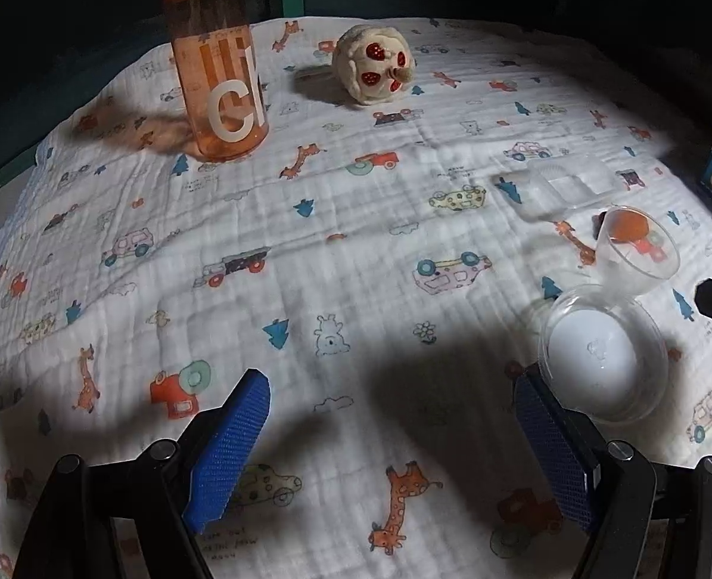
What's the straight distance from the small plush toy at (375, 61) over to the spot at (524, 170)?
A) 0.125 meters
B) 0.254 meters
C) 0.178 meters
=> C
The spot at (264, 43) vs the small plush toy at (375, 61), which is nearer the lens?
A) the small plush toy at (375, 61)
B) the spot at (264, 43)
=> A
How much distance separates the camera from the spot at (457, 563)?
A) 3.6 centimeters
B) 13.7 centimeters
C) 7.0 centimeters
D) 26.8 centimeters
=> B
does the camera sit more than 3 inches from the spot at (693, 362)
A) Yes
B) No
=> A
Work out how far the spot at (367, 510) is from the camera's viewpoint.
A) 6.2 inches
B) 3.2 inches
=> A
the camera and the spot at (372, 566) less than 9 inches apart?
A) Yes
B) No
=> A
